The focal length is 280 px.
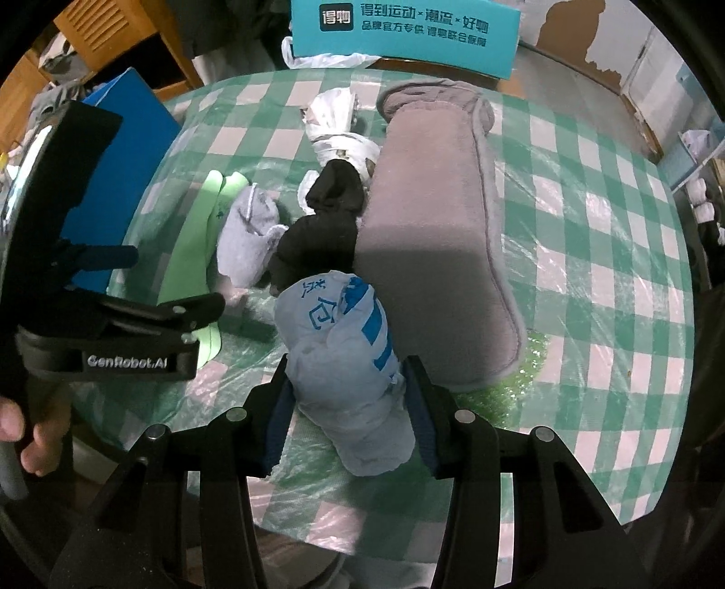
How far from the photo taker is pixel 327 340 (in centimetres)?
9.7

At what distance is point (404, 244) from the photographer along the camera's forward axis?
0.467ft

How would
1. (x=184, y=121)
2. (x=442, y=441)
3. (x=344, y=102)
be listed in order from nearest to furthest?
(x=442, y=441)
(x=344, y=102)
(x=184, y=121)

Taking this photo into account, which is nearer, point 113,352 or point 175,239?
point 113,352

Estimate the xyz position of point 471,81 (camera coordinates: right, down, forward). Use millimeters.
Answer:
(202, -356, 338)

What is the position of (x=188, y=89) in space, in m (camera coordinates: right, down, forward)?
(-0.487, -0.611, 0.561)

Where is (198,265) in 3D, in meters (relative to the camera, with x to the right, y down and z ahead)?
(-0.120, -0.022, 0.196)

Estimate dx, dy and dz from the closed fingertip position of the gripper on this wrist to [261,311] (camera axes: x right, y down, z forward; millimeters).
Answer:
(-64, -24, 62)

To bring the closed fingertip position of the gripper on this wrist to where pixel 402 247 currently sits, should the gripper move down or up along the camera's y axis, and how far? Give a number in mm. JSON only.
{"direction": "up", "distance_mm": 60}

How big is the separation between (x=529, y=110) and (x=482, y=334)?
23.6 centimetres

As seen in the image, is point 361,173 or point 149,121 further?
point 149,121

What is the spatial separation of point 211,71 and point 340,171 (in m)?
0.700

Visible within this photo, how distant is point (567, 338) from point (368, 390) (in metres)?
0.171

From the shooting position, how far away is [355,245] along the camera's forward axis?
0.501ft

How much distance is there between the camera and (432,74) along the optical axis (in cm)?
34.1

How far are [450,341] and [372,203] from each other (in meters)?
0.086

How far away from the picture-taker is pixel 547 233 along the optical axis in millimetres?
185

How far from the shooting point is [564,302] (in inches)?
6.75

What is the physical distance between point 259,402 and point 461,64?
48.6 centimetres

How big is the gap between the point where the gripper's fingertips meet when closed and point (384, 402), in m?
0.030

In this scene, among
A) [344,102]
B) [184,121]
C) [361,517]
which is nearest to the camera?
[361,517]

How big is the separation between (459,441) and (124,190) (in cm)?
32.8

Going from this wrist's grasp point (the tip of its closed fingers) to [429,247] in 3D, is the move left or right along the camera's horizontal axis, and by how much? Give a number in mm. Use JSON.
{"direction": "right", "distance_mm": 40}

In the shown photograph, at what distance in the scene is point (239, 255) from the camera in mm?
162

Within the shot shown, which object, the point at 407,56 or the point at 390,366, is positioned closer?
the point at 390,366

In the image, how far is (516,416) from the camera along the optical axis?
152 millimetres

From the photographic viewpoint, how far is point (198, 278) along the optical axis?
0.639 feet
